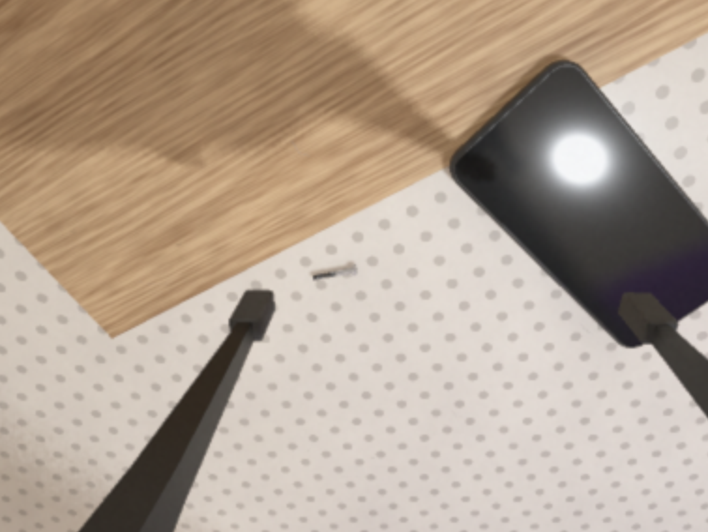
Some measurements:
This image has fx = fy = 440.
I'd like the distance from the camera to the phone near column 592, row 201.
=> 18.4 cm
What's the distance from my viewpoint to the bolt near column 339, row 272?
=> 22.3 cm
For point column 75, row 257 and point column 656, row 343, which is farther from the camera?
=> point column 75, row 257
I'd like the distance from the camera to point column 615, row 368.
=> 24.0 cm
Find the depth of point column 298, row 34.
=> 17.1 cm
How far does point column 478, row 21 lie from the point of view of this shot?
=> 16.0 cm
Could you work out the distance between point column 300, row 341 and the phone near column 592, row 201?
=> 16.6 cm
